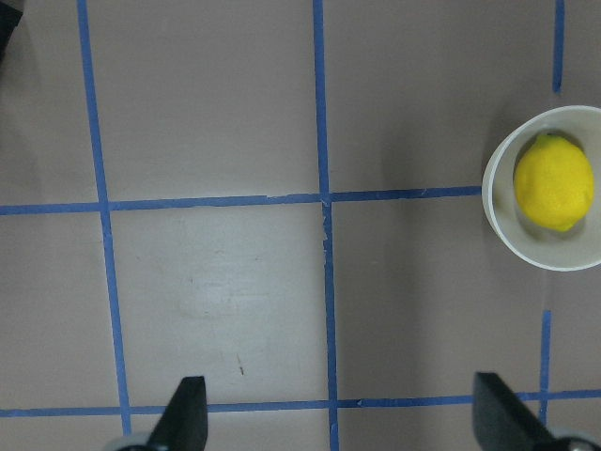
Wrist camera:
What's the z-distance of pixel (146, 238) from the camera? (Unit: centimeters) Roughly 47.3 centimeters from the viewpoint.
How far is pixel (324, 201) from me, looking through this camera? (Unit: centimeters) About 46.5 centimeters from the camera.
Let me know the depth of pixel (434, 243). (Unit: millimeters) It's 473 millimeters away.
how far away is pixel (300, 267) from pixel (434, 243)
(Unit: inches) My estimate is 5.7 inches.
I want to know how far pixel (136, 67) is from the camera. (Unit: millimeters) The depth is 438 millimeters.
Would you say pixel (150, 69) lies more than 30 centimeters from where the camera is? Yes
